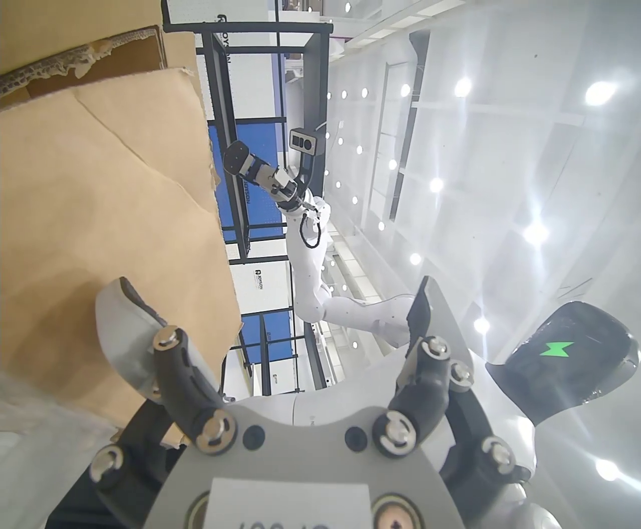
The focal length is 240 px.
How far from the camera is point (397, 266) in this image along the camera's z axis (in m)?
5.48

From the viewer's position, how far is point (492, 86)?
11.039ft

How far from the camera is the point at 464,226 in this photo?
4192 millimetres

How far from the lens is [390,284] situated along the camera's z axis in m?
5.61

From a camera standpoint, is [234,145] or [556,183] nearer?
[234,145]

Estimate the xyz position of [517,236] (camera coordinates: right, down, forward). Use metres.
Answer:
(3.297, -0.503, 3.595)

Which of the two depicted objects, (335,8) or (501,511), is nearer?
(501,511)

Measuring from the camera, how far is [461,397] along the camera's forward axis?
0.08 meters

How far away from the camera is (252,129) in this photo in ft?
8.61

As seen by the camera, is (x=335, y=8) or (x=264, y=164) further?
(x=335, y=8)

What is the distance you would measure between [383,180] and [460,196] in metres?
1.72

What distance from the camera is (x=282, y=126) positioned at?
2672 mm

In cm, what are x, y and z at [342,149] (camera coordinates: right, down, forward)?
(92.1, -306.4, 607.2)

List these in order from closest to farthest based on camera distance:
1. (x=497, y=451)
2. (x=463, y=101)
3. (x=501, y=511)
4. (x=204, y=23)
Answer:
(x=497, y=451) → (x=501, y=511) → (x=204, y=23) → (x=463, y=101)

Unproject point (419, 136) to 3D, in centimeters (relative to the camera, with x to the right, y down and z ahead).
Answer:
(217.7, -254.6, 450.3)

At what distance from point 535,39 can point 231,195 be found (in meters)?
4.83

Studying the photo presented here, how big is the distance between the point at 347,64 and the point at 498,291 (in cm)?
575.3

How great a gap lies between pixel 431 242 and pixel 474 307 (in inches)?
56.70

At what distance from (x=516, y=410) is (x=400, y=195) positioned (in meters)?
5.32

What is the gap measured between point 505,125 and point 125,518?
197.32 inches

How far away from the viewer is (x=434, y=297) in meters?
0.10

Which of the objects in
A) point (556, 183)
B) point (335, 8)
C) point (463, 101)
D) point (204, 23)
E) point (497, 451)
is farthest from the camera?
point (335, 8)

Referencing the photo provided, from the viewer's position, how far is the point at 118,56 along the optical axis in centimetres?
21.4
